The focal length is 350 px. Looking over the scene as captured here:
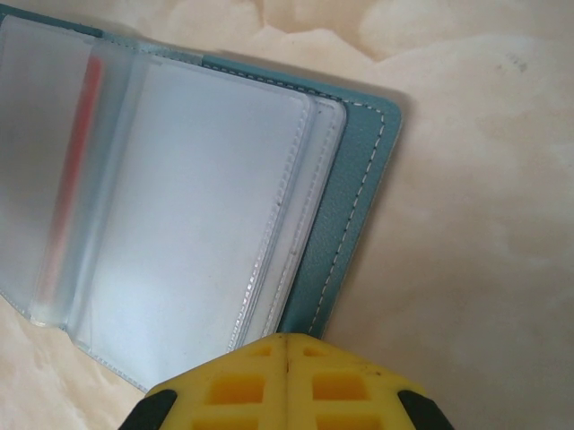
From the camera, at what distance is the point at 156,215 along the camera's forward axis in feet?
0.332

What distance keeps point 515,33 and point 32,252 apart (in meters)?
0.153

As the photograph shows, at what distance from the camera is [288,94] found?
0.281 feet

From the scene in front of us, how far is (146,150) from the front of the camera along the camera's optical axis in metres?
0.102

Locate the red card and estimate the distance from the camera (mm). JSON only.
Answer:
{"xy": [85, 107], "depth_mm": 108}

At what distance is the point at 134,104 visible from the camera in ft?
0.339

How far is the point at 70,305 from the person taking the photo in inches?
4.70

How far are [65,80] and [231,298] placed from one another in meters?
0.089

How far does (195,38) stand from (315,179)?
6.0 centimetres

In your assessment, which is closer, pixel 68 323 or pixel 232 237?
pixel 232 237

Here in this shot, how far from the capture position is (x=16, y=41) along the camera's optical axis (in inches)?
4.90

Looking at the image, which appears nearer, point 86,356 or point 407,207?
point 407,207

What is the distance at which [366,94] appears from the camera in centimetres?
8.7

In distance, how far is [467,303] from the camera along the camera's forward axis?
3.19 inches

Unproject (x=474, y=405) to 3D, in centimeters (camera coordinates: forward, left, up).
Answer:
(8.1, -4.4, -4.3)

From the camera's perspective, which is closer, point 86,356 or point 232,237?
point 232,237

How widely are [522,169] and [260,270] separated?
0.064m

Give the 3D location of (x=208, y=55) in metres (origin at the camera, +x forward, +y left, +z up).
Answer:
(0.104, 0.023, 0.049)
